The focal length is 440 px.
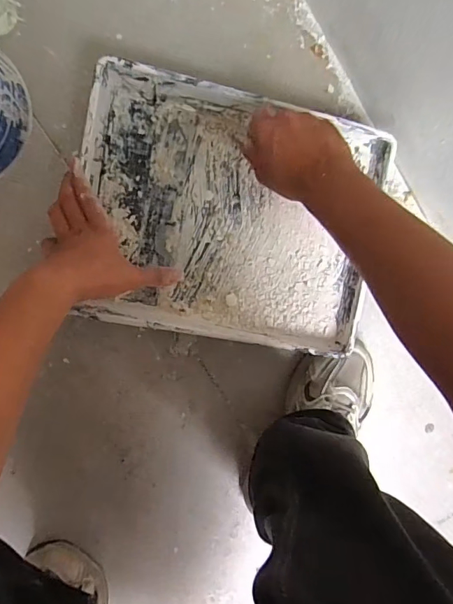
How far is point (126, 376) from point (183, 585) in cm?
34.8

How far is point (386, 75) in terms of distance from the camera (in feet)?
1.636

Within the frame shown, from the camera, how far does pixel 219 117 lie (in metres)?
0.526

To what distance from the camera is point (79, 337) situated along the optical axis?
57.8 centimetres

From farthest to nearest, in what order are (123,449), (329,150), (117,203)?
(123,449) > (117,203) > (329,150)

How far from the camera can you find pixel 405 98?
0.493 meters

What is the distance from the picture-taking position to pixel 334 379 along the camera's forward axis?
1.847ft

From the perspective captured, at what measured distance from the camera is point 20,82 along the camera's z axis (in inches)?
20.34

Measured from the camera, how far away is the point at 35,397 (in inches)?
23.22

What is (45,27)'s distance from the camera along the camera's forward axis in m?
0.518

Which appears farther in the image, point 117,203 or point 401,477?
point 401,477

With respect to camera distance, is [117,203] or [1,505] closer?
[117,203]

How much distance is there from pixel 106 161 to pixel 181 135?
0.099 m

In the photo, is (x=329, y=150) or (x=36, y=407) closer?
(x=329, y=150)

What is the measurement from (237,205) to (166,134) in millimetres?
125

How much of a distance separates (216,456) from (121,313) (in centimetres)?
26.0

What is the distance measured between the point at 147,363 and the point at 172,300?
10.4 cm

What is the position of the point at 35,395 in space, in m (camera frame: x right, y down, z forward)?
(-0.256, 0.125, 0.589)

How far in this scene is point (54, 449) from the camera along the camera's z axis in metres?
0.613

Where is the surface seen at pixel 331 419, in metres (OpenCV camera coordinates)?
(0.128, 0.144, 0.536)

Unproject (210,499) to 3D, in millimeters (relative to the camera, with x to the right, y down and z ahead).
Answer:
(-23, 291, 648)

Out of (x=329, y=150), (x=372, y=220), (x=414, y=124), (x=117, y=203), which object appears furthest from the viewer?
(x=117, y=203)

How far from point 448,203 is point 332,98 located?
199mm
